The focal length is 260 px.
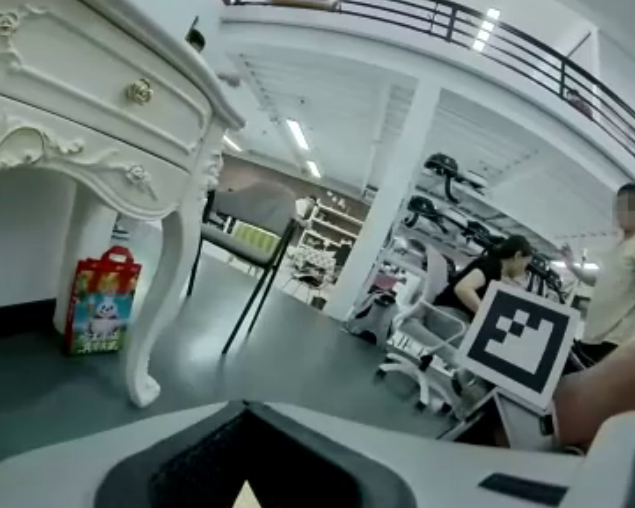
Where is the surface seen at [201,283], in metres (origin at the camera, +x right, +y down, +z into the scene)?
(-0.785, 0.204, 1.681)

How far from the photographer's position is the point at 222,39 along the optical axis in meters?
2.499

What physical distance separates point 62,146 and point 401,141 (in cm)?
251.4

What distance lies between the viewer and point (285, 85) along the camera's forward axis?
136.56 inches

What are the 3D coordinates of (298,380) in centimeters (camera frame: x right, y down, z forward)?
(-6.6, 56.0, 110.8)

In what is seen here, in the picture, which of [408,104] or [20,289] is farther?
[408,104]

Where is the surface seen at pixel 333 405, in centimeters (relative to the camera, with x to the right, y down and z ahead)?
(9.3, 63.7, 105.2)

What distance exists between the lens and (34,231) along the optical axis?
0.432 meters

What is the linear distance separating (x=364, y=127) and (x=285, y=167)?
199.3 centimetres

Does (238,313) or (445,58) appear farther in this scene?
(445,58)

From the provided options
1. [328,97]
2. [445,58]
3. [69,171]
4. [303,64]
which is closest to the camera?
[69,171]

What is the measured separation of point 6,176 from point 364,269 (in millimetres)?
2370

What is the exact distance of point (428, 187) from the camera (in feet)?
8.342

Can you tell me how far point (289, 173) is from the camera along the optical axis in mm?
5403

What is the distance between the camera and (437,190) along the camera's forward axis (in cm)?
250.2

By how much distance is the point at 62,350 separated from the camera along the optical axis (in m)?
0.509

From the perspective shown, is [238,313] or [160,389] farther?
[238,313]

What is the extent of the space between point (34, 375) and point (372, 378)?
1633 millimetres

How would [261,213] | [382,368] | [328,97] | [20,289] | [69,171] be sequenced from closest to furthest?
[69,171] → [20,289] → [261,213] → [382,368] → [328,97]

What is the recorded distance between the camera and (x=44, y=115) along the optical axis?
0.154m

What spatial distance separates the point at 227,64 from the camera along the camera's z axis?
305.5 centimetres

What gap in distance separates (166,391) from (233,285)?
1379 millimetres

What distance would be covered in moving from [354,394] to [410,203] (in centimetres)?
178.1
